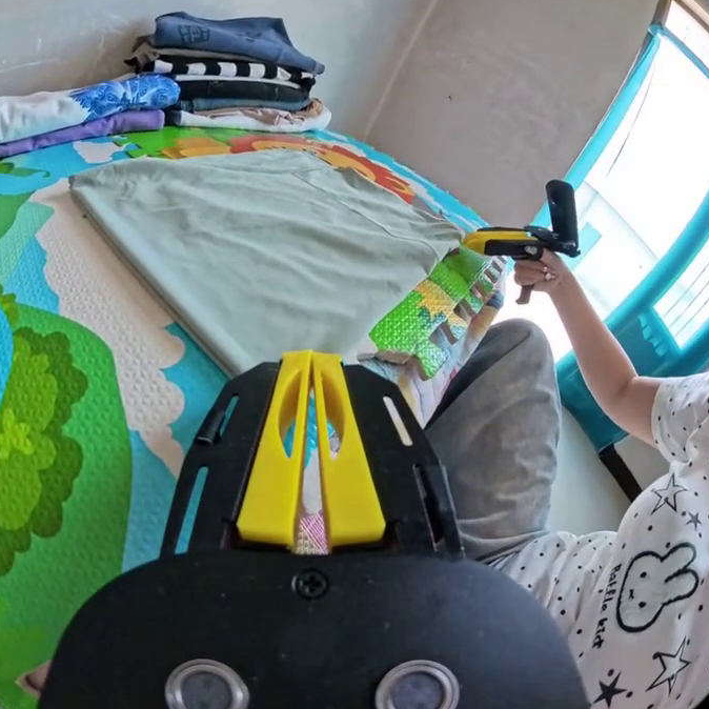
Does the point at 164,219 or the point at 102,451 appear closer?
the point at 102,451

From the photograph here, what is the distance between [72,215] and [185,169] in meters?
0.155

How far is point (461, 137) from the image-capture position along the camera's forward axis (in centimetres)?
148.0

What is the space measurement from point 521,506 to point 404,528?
0.502m

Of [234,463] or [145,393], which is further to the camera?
[145,393]

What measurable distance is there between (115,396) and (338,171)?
539 millimetres

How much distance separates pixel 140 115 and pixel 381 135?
1.777 metres

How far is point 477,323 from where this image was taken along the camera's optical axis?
0.490m

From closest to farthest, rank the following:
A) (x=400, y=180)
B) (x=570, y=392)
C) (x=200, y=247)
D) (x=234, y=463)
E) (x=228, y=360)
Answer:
(x=234, y=463), (x=228, y=360), (x=200, y=247), (x=400, y=180), (x=570, y=392)

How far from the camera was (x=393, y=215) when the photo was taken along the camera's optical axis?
18.59 inches

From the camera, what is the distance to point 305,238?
318 mm

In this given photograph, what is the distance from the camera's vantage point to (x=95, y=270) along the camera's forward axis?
7.37 inches

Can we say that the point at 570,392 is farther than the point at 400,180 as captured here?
Yes

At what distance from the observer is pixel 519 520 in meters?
0.420

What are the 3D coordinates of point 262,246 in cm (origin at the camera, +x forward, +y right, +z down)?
(28.0, -9.2, -11.1)

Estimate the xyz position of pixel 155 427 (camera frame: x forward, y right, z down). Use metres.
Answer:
(0.150, -0.119, 0.045)

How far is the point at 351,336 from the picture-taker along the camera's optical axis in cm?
26.0

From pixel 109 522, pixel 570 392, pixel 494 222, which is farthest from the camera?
pixel 570 392

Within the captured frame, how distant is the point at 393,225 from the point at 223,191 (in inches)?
10.27

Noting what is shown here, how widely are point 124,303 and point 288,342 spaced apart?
0.450 ft

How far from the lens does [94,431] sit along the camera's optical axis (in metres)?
0.128

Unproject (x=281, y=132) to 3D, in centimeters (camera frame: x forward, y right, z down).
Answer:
(70.4, -19.7, -65.4)

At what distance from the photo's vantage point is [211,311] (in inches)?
8.25
